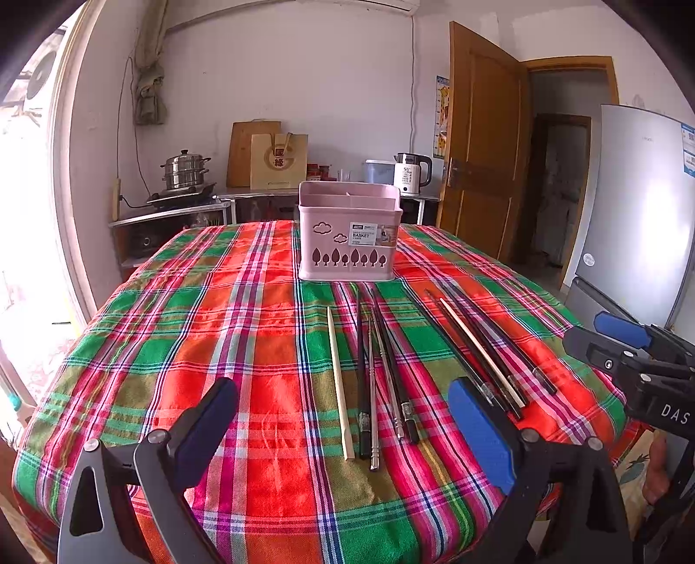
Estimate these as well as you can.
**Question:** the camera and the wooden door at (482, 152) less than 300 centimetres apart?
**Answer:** yes

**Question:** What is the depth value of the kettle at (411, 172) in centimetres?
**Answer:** about 125.8 centimetres

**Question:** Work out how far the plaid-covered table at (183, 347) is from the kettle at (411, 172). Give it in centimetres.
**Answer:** about 136.4 centimetres

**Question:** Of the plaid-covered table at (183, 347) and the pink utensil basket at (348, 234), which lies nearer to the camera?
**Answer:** the plaid-covered table

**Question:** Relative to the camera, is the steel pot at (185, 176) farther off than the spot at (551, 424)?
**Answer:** yes

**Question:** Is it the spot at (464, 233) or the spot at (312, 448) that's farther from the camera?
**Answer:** the spot at (464, 233)

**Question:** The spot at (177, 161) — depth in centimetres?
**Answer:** about 106.5 centimetres

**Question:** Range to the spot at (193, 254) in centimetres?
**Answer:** about 47.1 centimetres

